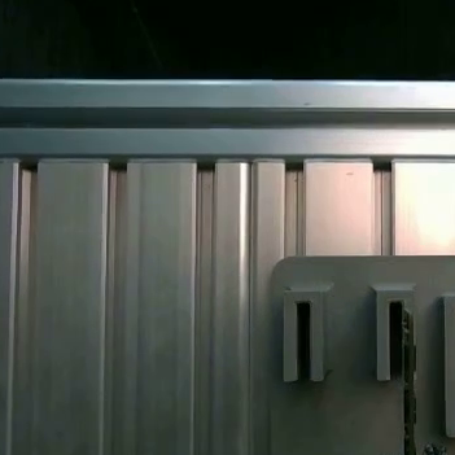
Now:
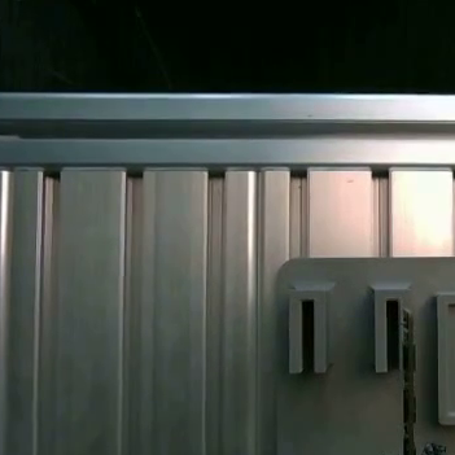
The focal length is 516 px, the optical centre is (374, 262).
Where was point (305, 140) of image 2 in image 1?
[302, 130]
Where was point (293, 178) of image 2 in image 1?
[289, 170]
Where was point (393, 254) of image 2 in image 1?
[396, 252]
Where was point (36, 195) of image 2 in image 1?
[12, 188]
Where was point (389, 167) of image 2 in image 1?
[392, 159]
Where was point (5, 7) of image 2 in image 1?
[0, 2]
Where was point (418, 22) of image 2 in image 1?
[419, 18]
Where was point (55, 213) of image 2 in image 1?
[32, 208]
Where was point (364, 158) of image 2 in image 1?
[366, 149]
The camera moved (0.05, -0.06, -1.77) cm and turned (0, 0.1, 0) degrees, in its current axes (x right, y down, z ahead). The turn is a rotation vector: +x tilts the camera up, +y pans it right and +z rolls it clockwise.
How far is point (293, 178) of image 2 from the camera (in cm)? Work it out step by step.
Same point in image 1: (289, 170)
Lens distortion: small
With the camera's turn undone = (289, 170) rotated by (0, -0.1, 0) degrees = (288, 170)
Disparity in y = 170 - 178 = -8 px, too small to triangulate
Depth by eye ≈ 25.2 cm
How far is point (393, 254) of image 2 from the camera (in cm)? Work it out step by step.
Same point in image 1: (396, 252)
Lens distortion: small
With the camera's turn undone = (396, 252) rotated by (0, -0.1, 0) degrees = (395, 252)
Disparity in x = 395 - 393 = 2 px, too small to triangulate
Depth by eye ≈ 24.7 cm
